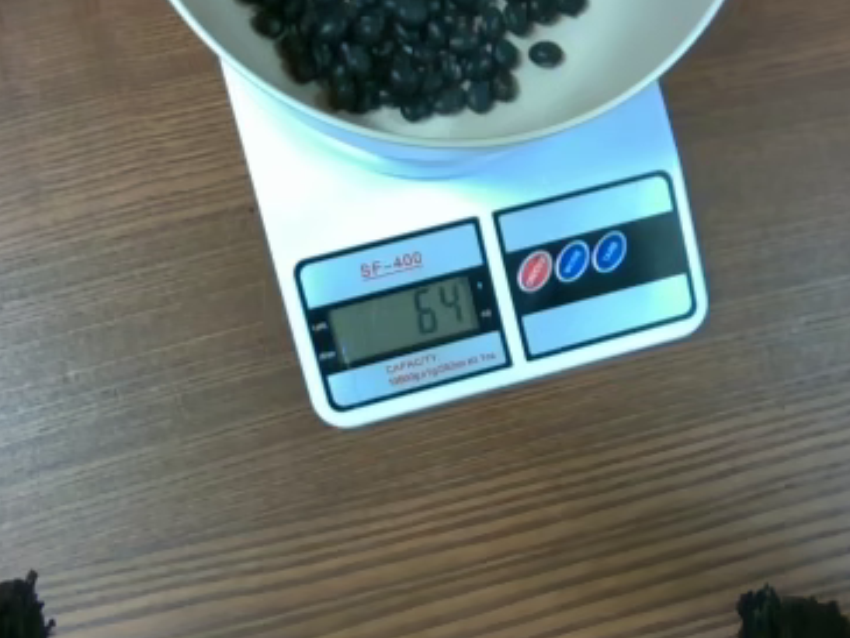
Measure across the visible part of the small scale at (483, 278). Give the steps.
Real size ≈ 15.1 cm
Opposite edges: (273, 252), (676, 147)
Apparent size = √((676 − 273)² + (252 − 147)²) = 416 px
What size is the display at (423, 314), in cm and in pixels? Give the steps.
Real size ≈ 5.0 cm
Opposite edges: (336, 338), (471, 302)
Apparent size = √((471 − 336)² + (338 − 302)²) = 140 px
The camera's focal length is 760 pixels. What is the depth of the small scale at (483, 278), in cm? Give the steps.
Distance from the camera = focal length × real size ÷ apparent size = 760 × 15.1 ÷ 416 = 27.6 cm
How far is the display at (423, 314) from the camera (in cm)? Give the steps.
Distance from the camera = focal length × real size ÷ apparent size = 760 × 5.0 ÷ 140 = 27.1 cm
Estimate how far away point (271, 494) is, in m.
0.284
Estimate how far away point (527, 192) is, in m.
0.271
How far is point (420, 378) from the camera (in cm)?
27.3
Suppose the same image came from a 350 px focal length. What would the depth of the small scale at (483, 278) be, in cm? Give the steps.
Distance from the camera = focal length × real size ÷ apparent size = 350 × 15.1 ÷ 416 = 12.7 cm
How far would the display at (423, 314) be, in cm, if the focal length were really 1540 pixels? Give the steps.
Distance from the camera = focal length × real size ÷ apparent size = 1540 × 5.0 ÷ 140 = 55.0 cm
